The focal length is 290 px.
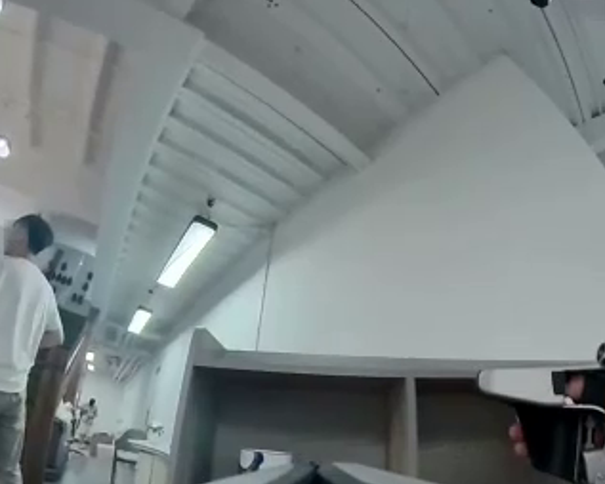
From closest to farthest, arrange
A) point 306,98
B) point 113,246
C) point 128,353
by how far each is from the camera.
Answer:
point 306,98 → point 113,246 → point 128,353

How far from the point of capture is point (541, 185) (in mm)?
859

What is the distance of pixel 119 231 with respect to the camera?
2.54 m

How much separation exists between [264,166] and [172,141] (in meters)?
0.68

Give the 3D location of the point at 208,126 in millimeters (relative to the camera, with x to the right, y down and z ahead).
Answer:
(-623, -798, 1961)

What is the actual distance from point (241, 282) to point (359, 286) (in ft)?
5.08

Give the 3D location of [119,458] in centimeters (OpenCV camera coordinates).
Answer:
(-223.5, 235.9, 241.4)

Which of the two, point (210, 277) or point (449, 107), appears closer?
point (449, 107)

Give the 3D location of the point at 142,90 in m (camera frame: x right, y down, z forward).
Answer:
(-0.907, -0.918, 1.569)

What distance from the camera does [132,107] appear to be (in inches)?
65.12

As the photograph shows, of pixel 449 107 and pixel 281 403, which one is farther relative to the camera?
pixel 449 107

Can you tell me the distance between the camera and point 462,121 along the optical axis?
52.77 inches

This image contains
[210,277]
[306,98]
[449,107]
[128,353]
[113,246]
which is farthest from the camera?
[128,353]

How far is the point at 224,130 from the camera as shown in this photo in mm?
1976

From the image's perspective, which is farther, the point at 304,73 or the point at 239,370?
the point at 304,73

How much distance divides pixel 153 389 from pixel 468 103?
186.64 inches

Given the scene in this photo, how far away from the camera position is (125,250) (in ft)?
10.10

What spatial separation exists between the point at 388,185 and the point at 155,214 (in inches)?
83.28

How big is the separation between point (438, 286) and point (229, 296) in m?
2.11

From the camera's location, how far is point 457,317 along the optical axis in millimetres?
876

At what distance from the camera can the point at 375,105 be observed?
1.75 meters

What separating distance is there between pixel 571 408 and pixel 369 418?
1.080ft

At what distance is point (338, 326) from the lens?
1.32 meters
